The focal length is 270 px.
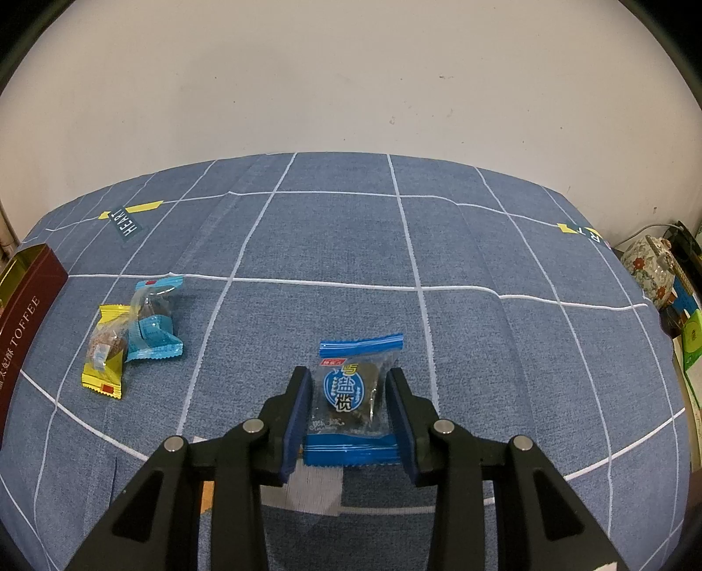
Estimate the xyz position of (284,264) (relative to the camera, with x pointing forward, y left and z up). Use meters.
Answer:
(0.183, 0.043, 0.027)

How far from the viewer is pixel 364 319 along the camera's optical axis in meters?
0.154

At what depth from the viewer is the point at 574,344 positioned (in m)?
0.139

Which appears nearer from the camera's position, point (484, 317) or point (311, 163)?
point (484, 317)

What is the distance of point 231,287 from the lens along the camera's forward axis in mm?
168

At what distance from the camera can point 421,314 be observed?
0.510ft

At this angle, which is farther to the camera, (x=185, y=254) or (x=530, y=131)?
(x=530, y=131)

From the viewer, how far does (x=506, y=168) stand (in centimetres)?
31.3

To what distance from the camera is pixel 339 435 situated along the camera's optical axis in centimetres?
9.8

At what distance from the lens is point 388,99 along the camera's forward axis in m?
0.269

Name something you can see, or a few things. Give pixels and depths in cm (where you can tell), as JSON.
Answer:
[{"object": "light blue packet", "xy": [152, 320], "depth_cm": 12.3}, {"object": "yellow packet", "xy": [103, 356]}, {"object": "blue snack packet", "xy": [351, 391], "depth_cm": 10.2}, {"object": "patterned teapot", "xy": [649, 268]}]

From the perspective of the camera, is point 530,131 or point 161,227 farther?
point 530,131

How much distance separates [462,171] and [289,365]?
1.072ft

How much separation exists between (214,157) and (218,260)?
0.261m

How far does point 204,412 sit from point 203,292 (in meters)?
0.084

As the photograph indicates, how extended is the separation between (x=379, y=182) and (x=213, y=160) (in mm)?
265

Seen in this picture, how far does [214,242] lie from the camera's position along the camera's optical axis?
0.201 meters

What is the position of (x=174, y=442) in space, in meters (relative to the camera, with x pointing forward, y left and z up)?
(0.061, 0.052, -0.042)
